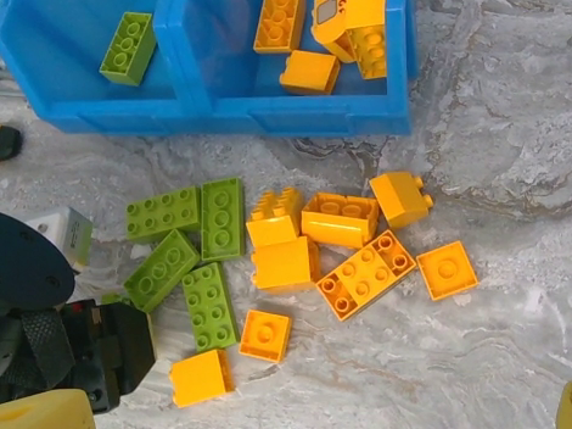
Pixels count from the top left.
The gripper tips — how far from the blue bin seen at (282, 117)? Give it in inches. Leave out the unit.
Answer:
11
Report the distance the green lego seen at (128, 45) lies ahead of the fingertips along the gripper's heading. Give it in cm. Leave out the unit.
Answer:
39
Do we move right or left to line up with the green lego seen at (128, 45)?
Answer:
left
